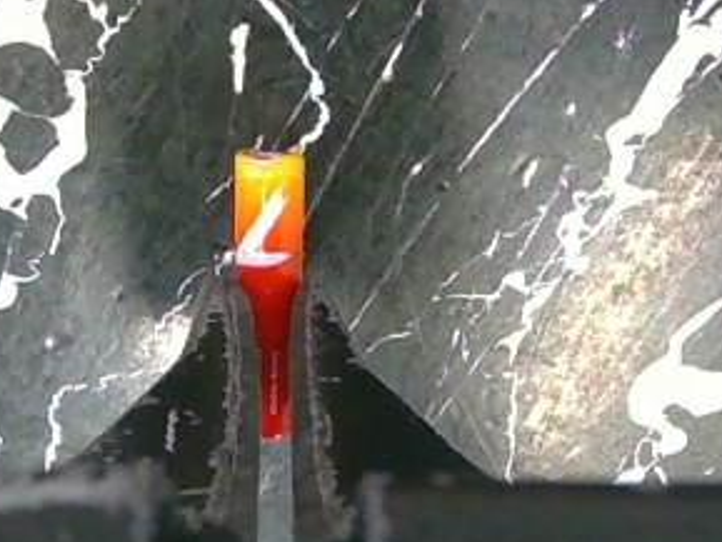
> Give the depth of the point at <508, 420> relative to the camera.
approx. 7.2 inches
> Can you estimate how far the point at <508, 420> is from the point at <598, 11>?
approx. 2.9 inches
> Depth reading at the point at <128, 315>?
approx. 6.7 inches
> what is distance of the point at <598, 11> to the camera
approx. 6.2 inches
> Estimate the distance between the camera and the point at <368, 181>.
approx. 6.5 inches
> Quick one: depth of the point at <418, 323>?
approx. 6.9 inches
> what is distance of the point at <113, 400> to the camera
approx. 6.9 inches
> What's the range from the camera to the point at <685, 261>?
approx. 6.8 inches
